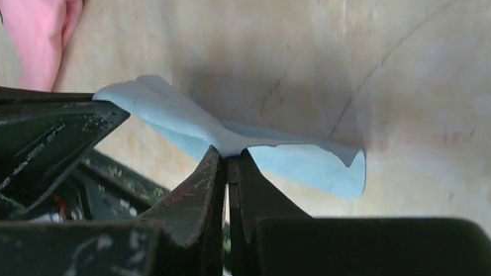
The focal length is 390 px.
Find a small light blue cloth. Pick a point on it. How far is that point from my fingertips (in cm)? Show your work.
Where the fingertips would meet: pixel (230, 149), depth ≈ 14.9 cm
Small light blue cloth: pixel (327, 166), depth ≈ 18.4 cm
Ahead = object depth − fingertip depth = 18.4 − 14.9 = 3.5 cm
Right of the fingertips ≈ 4.5 cm
Down from the fingertips ≈ 1.3 cm
Total distance = √(ahead² + right² + down²) = √(3.5² + 4.5² + 1.3²) = 5.8 cm
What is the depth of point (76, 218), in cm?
44.7
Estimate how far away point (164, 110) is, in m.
0.18
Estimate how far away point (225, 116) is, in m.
0.23
